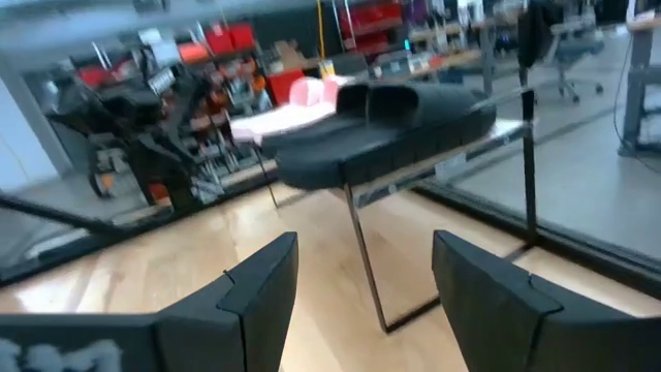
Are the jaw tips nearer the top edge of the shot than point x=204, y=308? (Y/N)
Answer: Y
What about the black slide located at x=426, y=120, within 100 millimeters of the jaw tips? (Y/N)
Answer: N
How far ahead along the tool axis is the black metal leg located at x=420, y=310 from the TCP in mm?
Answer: 169 millimeters
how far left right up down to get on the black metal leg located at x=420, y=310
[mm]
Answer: right by 76 millimeters, down by 173 millimeters
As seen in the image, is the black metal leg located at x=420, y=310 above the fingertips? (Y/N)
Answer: N
